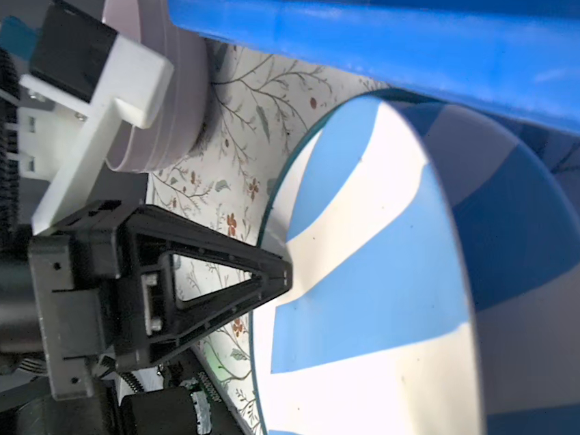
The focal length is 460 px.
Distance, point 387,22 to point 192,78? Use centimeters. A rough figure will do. Around 33 centimeters.
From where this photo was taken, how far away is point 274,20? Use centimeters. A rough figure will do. Around 13 centimeters.
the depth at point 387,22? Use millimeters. Around 92 millimeters.
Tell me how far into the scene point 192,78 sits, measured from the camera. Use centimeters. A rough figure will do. Around 40 centimeters.
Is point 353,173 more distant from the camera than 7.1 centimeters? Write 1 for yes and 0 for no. 1
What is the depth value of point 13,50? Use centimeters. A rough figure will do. Around 22 centimeters.
